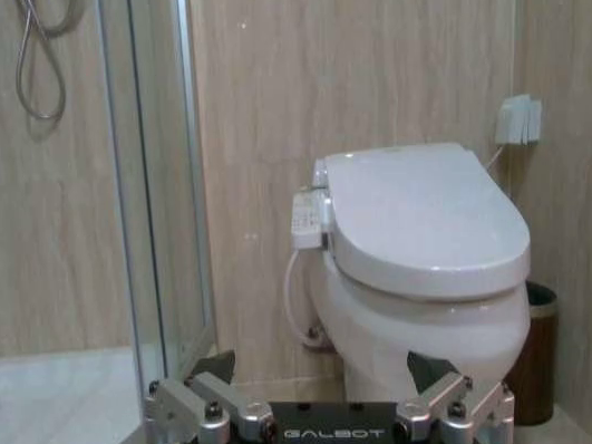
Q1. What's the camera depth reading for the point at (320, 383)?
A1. 48.5 in

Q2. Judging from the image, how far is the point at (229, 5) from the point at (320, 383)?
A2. 38.3 in

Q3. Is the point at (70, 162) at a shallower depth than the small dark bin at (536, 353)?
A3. No

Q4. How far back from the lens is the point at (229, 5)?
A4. 45.5 in

